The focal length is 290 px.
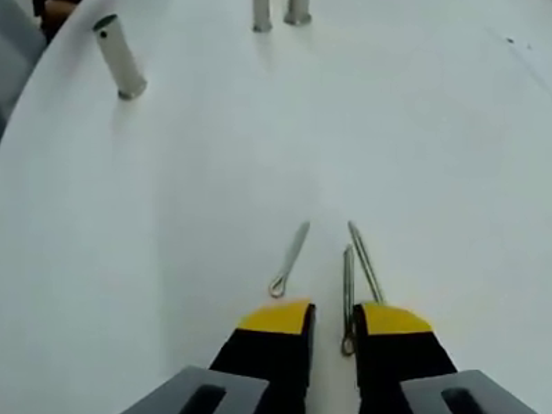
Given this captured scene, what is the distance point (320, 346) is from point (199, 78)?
0.19 metres

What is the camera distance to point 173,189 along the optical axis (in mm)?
156

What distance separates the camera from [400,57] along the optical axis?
201 mm

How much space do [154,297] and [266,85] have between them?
150 mm

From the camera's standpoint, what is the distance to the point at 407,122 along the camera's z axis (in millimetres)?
170

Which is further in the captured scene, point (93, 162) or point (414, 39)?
point (414, 39)

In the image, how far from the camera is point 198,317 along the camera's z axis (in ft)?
0.41

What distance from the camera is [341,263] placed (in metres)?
0.13

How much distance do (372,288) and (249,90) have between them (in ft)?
0.48

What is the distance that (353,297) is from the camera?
0.13 metres

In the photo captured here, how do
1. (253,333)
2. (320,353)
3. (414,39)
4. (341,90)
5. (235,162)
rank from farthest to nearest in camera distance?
(414,39) → (341,90) → (235,162) → (320,353) → (253,333)

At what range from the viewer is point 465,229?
0.14m

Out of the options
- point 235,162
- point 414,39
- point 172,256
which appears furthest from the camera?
point 414,39

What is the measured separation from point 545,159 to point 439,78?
0.366 feet

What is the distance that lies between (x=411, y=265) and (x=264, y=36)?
20.9cm

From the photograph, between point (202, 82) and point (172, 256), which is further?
point (202, 82)

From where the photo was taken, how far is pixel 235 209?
14.9cm

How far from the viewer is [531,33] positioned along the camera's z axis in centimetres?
24.5

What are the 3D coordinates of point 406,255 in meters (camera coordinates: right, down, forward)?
(0.063, 0.025, 0.133)

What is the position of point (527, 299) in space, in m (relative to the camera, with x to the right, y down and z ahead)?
(0.136, 0.058, 0.113)

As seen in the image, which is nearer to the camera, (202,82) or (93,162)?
(93,162)

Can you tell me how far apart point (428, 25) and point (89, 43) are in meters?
0.38

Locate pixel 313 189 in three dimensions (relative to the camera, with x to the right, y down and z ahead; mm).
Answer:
(20, -9, 152)
